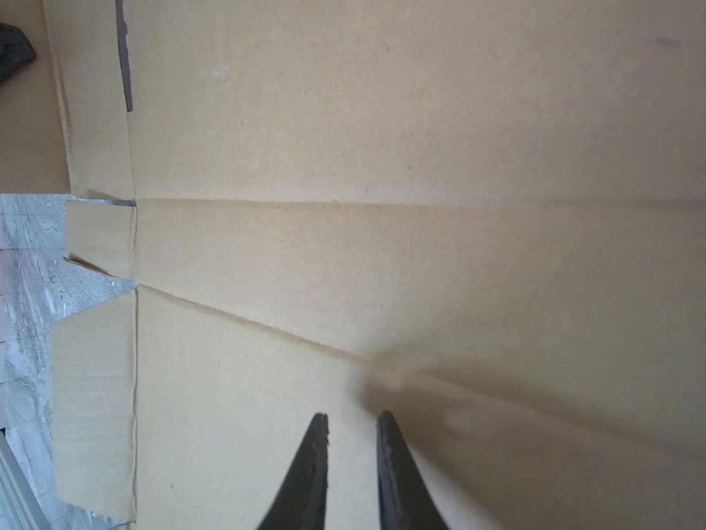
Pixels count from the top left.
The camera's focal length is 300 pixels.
Prompt: how far away is point (519, 73) from the camera in this shot
Use inches. Tell me briefly.
Response: Roughly 3.0 inches from the viewpoint.

Prompt: how far away is point (675, 200) from the camera in this shot
Use inches. Tell me briefly.
Response: Roughly 2.5 inches from the viewpoint.

Prompt: how far away is point (137, 404) from the camera in this shot
Use inches. Tell me briefly.
Response: Roughly 8.0 inches from the viewpoint.

Prompt: how far away is point (482, 479) from the camera in this shot
Use inches. Tell me briefly.
Response: Roughly 3.5 inches from the viewpoint.

Prompt: how far away is point (433, 383) from the camera in this shot
Use inches. Tell me briefly.
Response: Roughly 3.7 inches from the viewpoint.

